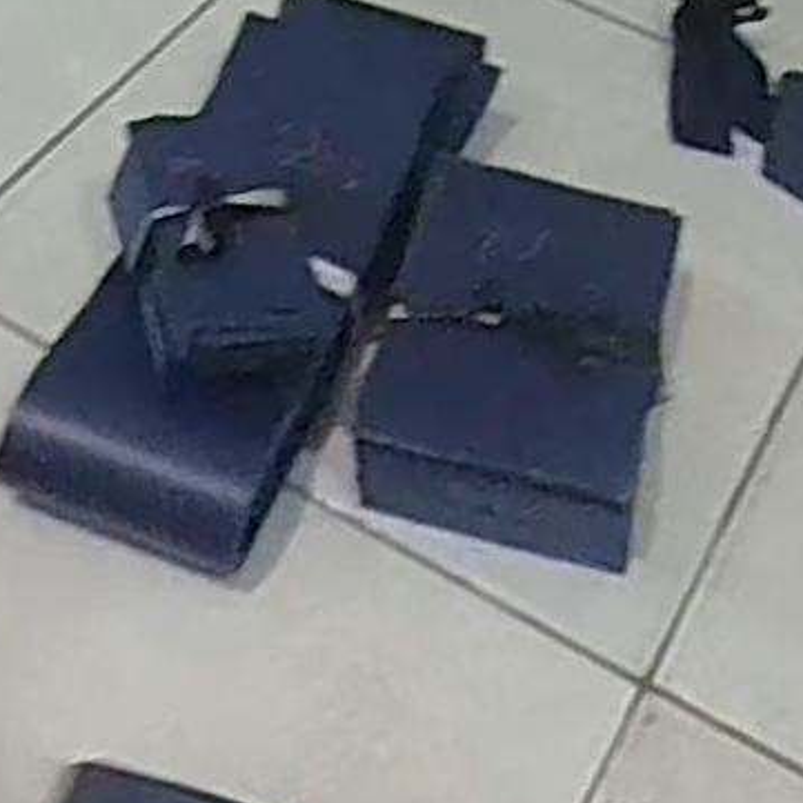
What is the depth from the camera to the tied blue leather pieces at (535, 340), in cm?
68.7
